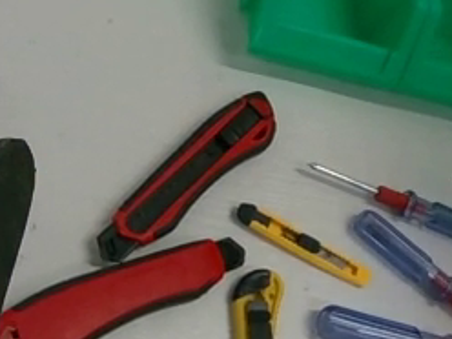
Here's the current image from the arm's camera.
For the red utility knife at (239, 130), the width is 1.1 inches.
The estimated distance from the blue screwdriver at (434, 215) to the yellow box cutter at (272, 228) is 5.0 inches.
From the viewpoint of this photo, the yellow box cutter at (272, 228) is 18.0 inches away.
